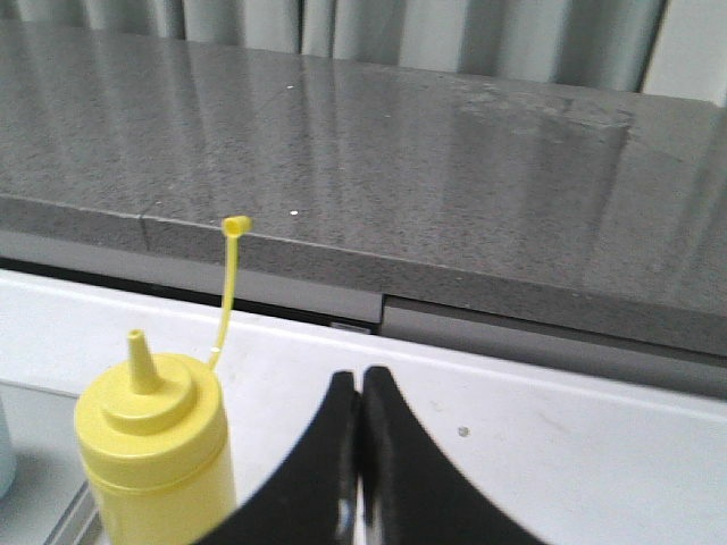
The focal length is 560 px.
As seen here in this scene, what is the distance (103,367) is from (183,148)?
0.883 feet

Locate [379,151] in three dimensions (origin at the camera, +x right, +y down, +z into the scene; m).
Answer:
(0.024, -0.129, 0.670)

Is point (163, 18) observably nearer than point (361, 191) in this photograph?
No

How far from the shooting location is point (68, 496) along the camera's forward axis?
1.110 feet

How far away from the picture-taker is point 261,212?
52.3cm

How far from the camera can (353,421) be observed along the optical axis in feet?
0.297

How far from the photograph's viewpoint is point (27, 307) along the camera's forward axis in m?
0.534

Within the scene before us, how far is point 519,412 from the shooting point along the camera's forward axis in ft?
1.527

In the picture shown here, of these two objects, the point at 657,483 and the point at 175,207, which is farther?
the point at 175,207

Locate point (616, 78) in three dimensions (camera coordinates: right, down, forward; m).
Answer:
(0.439, -0.310, 0.968)

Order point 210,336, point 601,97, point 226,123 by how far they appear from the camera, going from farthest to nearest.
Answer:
point 601,97, point 226,123, point 210,336

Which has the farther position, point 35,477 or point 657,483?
point 657,483

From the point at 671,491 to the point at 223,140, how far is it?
55.7 centimetres

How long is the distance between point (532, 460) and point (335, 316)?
0.713 ft

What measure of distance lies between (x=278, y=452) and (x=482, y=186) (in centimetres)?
35.1

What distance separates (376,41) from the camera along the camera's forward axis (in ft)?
3.387

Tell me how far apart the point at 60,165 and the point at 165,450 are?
0.456 m

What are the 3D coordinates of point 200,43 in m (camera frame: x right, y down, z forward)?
(-0.295, -0.399, 1.042)

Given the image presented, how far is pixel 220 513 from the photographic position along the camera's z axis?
0.263 meters

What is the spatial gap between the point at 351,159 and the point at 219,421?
443 millimetres

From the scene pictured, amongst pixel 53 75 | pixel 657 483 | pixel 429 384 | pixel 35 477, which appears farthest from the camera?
pixel 53 75

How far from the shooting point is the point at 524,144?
722 mm

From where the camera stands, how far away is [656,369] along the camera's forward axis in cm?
50.3
